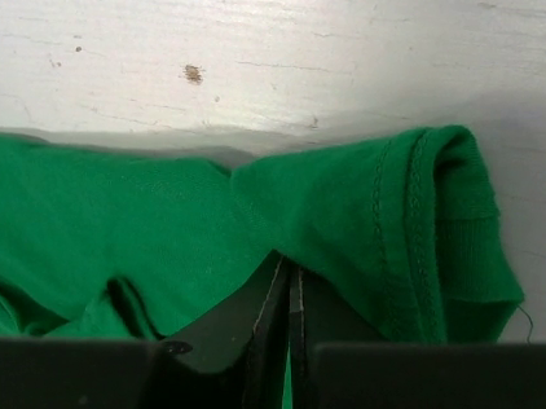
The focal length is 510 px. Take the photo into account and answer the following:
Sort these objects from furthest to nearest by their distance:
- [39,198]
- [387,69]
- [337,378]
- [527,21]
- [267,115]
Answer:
[39,198] → [267,115] → [387,69] → [527,21] → [337,378]

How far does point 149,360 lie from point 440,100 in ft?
0.312

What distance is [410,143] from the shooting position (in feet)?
0.356

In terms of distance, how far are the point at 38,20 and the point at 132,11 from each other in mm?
52

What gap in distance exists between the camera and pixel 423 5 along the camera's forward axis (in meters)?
0.106

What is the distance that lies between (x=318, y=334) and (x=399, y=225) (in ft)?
0.128

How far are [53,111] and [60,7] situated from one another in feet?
0.139

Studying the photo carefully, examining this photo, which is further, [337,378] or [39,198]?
[39,198]

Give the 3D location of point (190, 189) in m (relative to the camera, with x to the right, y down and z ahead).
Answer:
(-0.026, -0.005, 0.163)

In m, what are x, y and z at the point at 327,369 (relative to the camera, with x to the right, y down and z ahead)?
(0.004, 0.011, 0.034)

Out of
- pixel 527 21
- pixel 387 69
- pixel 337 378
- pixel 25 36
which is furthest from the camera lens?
pixel 25 36

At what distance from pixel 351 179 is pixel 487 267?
37 mm

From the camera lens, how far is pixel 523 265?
0.112m

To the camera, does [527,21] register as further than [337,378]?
Yes

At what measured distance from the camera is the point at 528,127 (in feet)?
0.332

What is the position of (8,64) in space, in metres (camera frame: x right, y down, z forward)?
(-0.106, -0.057, 0.211)

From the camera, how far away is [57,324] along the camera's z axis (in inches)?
10.29

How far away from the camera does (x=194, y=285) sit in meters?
0.182

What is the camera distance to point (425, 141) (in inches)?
4.16

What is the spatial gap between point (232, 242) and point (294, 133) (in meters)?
0.043

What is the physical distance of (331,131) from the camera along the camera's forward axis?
13.1cm

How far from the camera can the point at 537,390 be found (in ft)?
0.104

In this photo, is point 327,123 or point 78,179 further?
point 78,179
